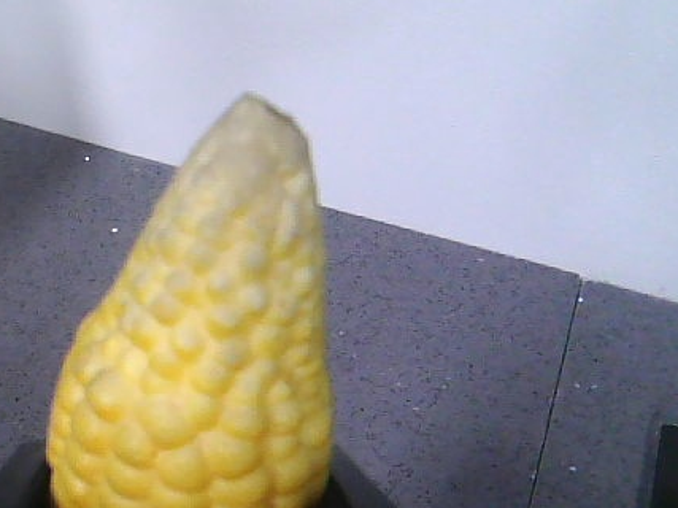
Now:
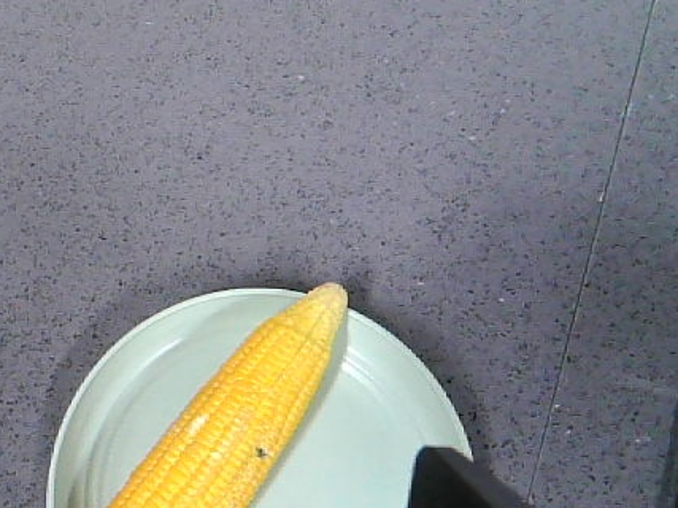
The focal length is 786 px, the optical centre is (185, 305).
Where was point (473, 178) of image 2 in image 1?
[417, 446]
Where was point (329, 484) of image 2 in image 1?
out of view
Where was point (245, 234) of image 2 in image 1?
hidden
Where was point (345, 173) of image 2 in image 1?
hidden
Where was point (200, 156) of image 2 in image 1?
hidden
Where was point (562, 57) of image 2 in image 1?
[497, 344]
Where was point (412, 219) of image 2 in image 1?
hidden
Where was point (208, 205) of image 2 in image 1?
hidden
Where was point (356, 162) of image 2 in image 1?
hidden
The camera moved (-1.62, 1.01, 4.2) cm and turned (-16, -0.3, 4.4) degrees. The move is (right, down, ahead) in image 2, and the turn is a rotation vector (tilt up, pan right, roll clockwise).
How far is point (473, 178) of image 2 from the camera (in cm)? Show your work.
In image 1: (417, 446)
Lens distortion: small
With the camera's turn undone = (417, 446) rotated by (16, 0.3, -4.4) degrees = (421, 207)
Disparity in x = 421 - 473 = -52 px
Pixels from centre = 421 - 185 = 236 px
Depth = (focal length · move right - pixels from centre · move ahead) / disparity = (786 · (-1.62) - 236 · 4.2) / (-52) = (-1273.32 - 991.2) / (-52) = -2264.52 / (-52) = 43.5 cm
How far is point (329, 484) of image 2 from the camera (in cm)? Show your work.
In image 1: out of view, so can't triangulate
Estimated depth ≈ 37.7 cm
